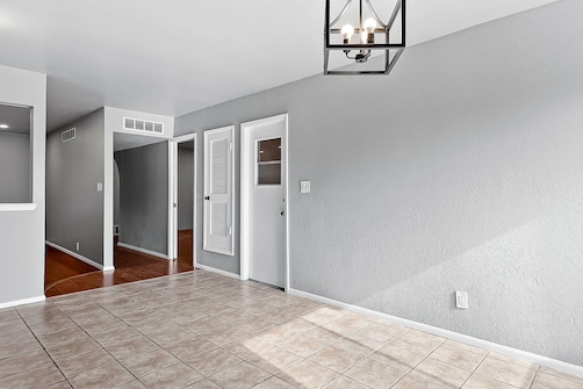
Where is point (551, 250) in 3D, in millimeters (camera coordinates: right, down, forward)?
(1720, 369, 2229)

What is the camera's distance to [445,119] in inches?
106

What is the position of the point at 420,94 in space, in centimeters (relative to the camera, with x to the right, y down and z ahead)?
(108, -83, 283)

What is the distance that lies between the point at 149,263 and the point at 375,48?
17.3ft

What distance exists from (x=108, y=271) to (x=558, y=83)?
5.51 m

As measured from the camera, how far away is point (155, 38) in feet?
9.21

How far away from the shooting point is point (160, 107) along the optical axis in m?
5.08

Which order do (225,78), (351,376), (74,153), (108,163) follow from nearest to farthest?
(351,376) < (225,78) < (108,163) < (74,153)

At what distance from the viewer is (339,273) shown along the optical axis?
3.40 m

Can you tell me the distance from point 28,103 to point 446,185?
13.7 ft

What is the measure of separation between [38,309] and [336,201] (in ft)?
10.2

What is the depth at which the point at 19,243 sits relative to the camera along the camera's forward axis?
3.47 metres

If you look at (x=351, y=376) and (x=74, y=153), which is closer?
(x=351, y=376)

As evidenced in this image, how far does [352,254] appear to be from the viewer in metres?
3.30

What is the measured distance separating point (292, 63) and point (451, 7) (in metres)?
1.48

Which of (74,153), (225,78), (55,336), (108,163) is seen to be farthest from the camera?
(74,153)

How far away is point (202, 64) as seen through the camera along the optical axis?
335 cm

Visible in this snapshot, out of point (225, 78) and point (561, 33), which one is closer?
point (561, 33)

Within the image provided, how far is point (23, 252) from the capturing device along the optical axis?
3492 millimetres

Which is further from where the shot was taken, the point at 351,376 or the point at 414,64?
the point at 414,64

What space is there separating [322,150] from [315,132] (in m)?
0.21

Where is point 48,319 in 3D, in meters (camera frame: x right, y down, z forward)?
(-2.17, 1.12, 3.05)

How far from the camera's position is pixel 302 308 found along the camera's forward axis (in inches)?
133
